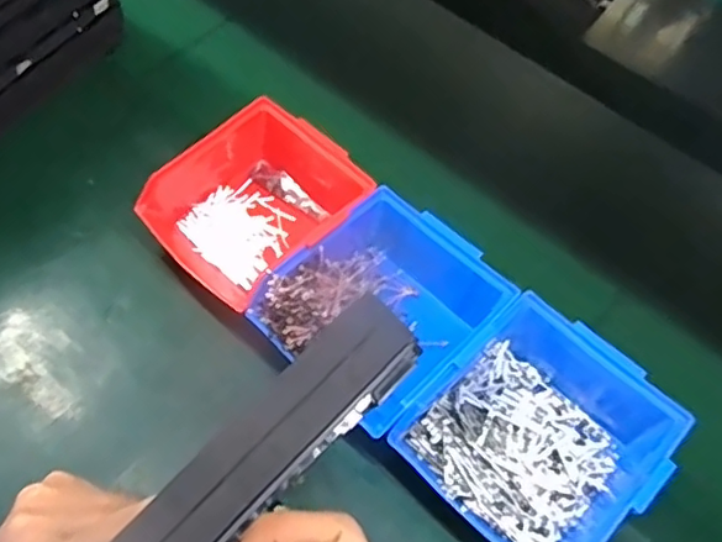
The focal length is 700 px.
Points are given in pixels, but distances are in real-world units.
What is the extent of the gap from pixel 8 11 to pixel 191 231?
0.214m

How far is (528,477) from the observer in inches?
17.75

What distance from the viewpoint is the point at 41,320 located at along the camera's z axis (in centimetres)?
47.9

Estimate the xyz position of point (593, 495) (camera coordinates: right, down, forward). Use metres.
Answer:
(0.137, 0.138, 0.457)

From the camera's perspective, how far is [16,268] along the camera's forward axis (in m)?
0.496

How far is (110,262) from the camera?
20.01 inches

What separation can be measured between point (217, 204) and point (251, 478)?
0.370 m

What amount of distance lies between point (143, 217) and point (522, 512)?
317 millimetres

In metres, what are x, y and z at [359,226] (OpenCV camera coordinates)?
(-0.004, -0.034, 0.545)

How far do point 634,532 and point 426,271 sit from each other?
0.218m

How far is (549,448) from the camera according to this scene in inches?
18.44

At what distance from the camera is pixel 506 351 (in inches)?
20.13

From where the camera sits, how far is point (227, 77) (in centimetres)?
68.7

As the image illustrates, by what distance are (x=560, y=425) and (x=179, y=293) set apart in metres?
0.277

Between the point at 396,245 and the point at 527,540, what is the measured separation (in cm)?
22.2

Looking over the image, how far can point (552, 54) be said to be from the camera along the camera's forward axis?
0.786 meters

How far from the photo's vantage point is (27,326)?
472 mm

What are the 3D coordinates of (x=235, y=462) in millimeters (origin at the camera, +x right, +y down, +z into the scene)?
(-38, 58, 206)
